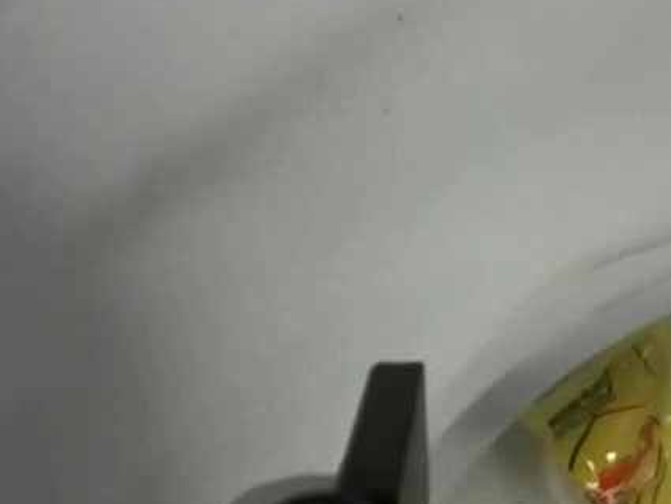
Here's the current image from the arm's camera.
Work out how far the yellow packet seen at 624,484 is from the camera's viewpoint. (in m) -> The depth is 0.244m.
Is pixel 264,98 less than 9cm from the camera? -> Nope.
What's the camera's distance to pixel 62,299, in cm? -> Somewhere near 21.5cm.
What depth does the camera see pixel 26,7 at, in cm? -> 19.1cm or so.
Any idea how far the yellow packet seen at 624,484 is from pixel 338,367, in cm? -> My estimate is 6.9cm.
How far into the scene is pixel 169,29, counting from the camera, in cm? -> Roughly 19.6cm.
